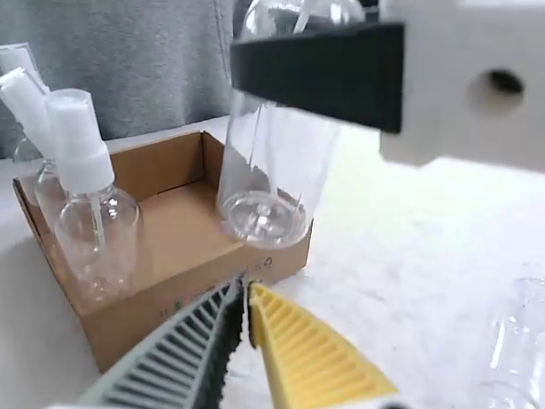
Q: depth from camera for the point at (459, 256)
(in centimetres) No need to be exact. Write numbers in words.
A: Thirty centimetres.
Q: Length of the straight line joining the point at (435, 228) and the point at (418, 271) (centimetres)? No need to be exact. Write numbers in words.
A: Six centimetres.
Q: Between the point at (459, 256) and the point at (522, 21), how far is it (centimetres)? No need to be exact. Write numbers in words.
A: Twenty-six centimetres.
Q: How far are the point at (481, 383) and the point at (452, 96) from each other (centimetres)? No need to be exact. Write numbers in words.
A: Twenty centimetres.
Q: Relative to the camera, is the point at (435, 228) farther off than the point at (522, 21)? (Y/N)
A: Y.
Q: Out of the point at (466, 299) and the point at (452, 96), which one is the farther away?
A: The point at (466, 299).
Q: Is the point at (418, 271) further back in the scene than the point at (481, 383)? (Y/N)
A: Y.
